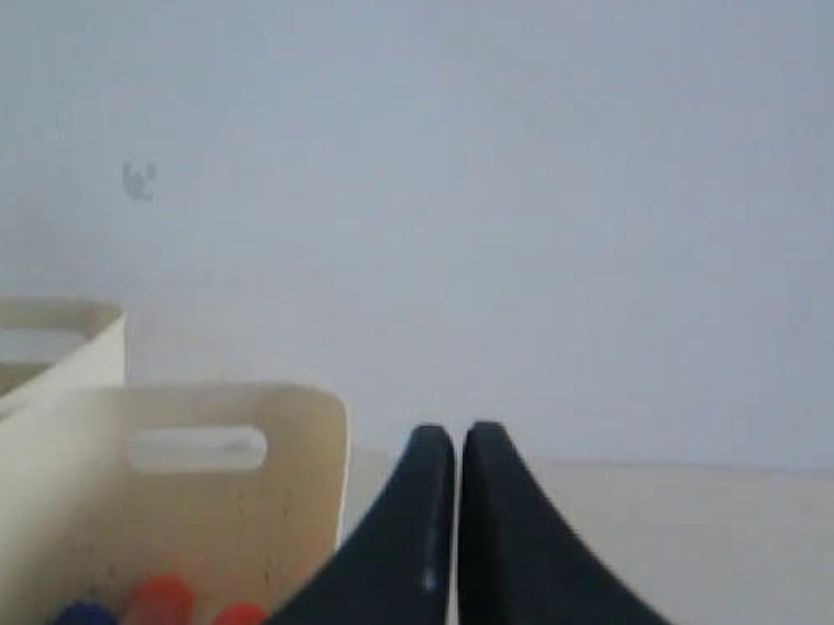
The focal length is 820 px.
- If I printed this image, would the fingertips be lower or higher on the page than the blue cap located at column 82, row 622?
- higher
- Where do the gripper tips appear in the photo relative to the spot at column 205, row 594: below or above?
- above
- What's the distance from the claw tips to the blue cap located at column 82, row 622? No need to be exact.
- around 17 in
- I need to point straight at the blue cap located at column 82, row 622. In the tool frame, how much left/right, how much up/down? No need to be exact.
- left by 8 in, down by 11 in
